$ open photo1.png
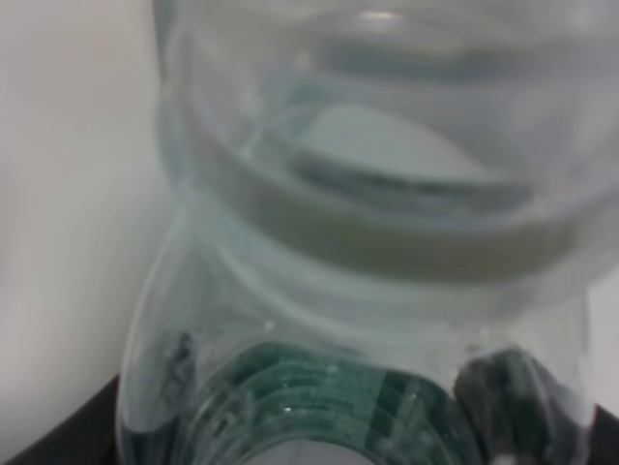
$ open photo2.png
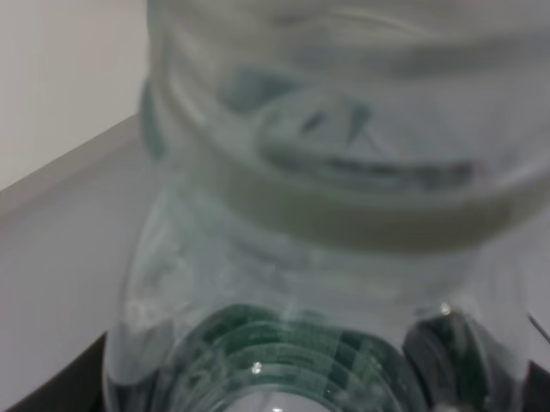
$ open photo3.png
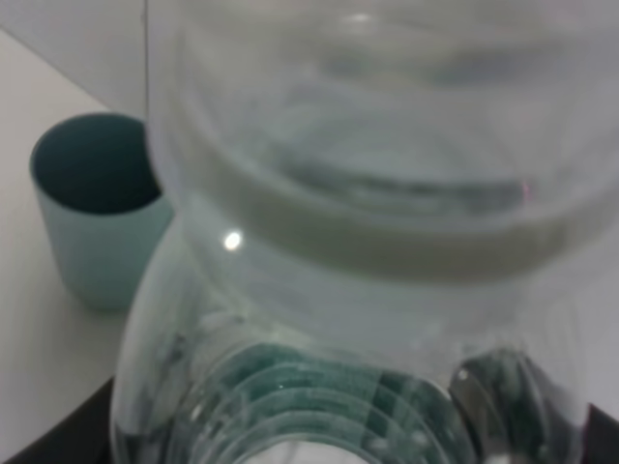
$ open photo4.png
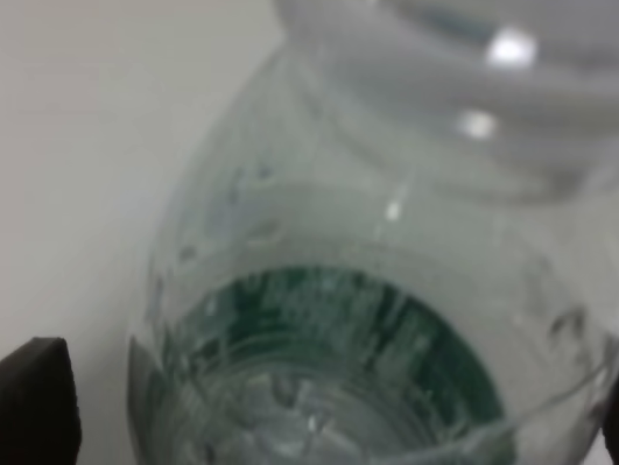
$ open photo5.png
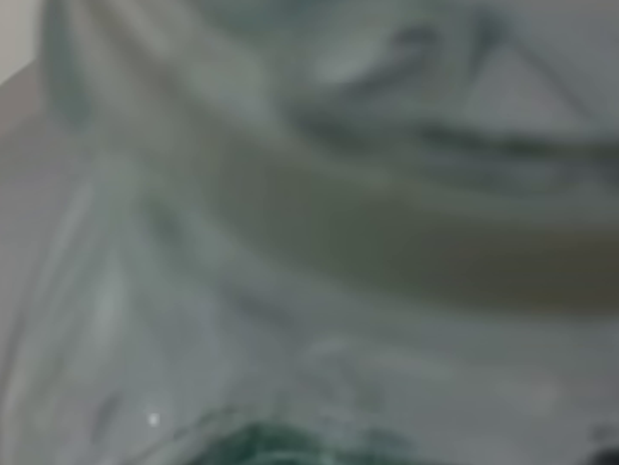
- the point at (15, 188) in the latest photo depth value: 322 mm.
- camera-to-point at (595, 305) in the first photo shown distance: 240 mm.
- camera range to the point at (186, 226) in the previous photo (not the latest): 225 mm.
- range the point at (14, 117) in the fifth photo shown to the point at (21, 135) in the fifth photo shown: 8 mm.
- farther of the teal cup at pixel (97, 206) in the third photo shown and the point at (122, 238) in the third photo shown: The teal cup at pixel (97, 206) in the third photo shown.
